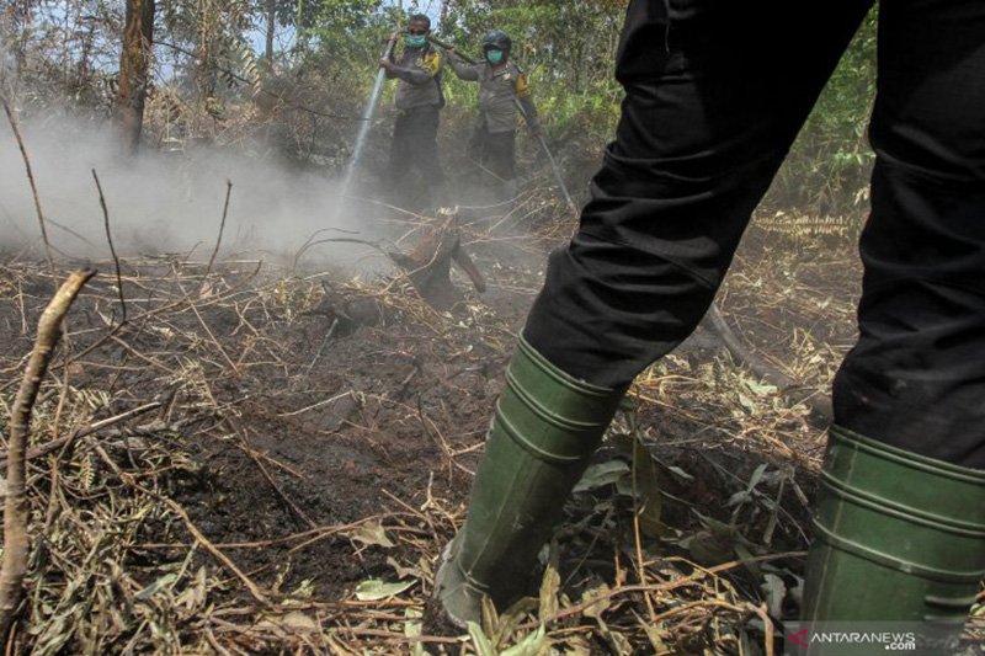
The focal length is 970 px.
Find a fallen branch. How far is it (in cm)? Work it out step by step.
Pixel: (766, 368)
Edge pixels: (707, 318), (830, 420)
Size in pixels = sqrt((830 - 707)^2 + (420 - 318)^2) = 160 px
Actual size: about 42.5 cm
Depth = focal length * actual size / size in pixels = 970 * 42.5 / 160 = 257.7 cm
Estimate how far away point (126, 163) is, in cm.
342.6
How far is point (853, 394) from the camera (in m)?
1.405
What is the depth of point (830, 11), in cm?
142.9
